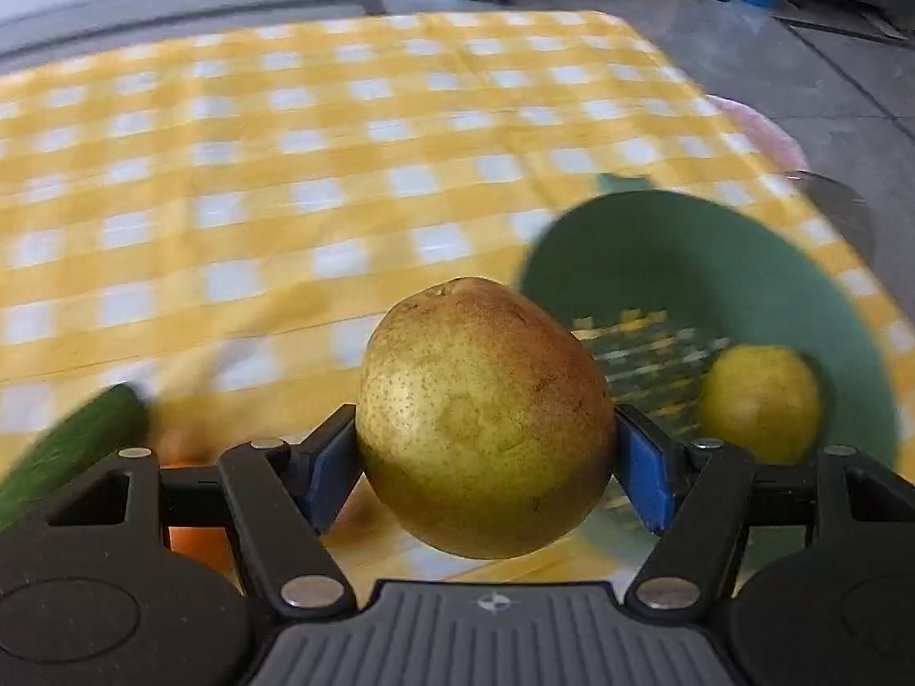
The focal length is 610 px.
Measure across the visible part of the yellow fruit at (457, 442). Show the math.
Actual size ≈ 5.2 cm
Opposite edges: (391, 509), (568, 332)
Size in pixels = √((568 − 391)² + (509 − 332)²) = 250 px
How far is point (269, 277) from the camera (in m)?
0.321
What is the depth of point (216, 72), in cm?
43.8
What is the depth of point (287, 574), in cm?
6.3
